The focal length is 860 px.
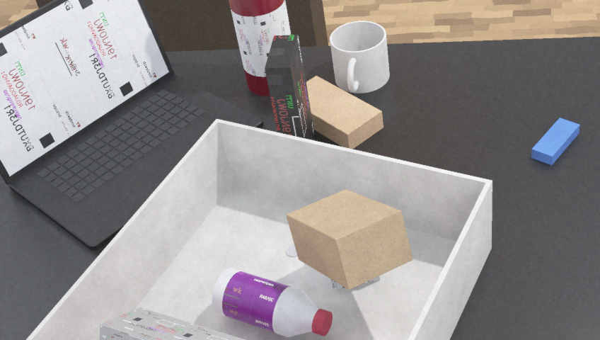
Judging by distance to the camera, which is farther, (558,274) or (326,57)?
(326,57)

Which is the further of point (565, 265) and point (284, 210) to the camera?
point (284, 210)

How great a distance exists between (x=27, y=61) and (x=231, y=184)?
0.373 meters

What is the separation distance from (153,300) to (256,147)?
9.97 inches

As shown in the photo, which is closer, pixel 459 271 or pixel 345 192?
pixel 459 271

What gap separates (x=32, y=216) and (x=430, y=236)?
1.956 ft

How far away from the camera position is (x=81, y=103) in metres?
1.403

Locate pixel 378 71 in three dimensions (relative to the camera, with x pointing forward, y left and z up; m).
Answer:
(1.397, -0.127, 0.159)

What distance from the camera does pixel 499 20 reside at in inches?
113.08

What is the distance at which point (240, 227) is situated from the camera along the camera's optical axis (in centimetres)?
121.6

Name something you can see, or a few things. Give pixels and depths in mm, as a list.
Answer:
- block (555,141): 1238 mm
- mug (362,64): 1377 mm
- box (342,114): 1326 mm

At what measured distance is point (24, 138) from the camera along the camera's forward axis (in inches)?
53.13

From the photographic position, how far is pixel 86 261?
1212 mm

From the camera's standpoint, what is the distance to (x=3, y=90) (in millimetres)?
1312

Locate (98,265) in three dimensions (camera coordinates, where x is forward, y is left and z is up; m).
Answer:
(1.039, 0.243, -0.116)

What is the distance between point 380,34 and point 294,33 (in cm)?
113.0

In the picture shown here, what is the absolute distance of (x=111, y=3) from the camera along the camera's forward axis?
140.3 cm

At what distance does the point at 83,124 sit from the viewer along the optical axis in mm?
1414
